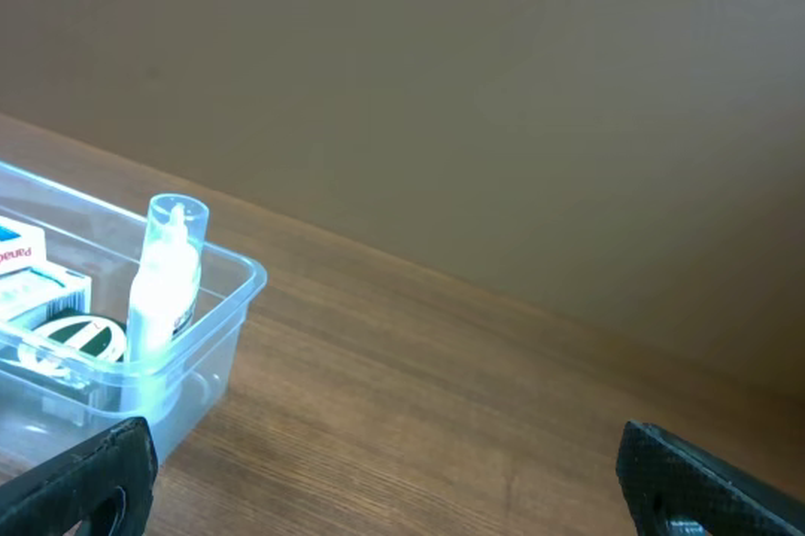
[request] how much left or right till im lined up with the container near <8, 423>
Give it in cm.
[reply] 22.4 centimeters to the left
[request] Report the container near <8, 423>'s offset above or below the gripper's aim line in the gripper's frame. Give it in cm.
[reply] 12.4 centimeters down
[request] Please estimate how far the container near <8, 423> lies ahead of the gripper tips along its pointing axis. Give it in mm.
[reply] 138 millimeters
